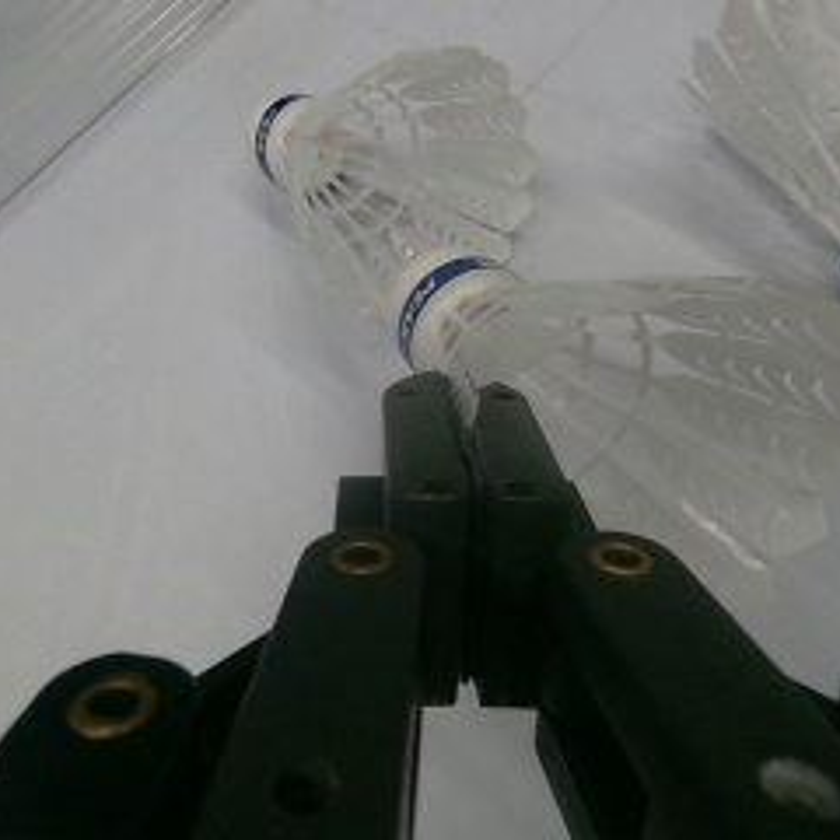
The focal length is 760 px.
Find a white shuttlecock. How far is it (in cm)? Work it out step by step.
Position in the image: (397, 152)
Endpoints: (300, 216), (523, 123)
Size in pixels = √((523 - 300)² + (216 - 123)²) = 242 px
Real size ≈ 5.9 cm
Depth = focal length · real size / size in pixels = 760 · 5.9 / 242 = 18.5 cm
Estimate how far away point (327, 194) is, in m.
0.189
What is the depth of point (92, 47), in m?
0.276
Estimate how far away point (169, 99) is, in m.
0.255
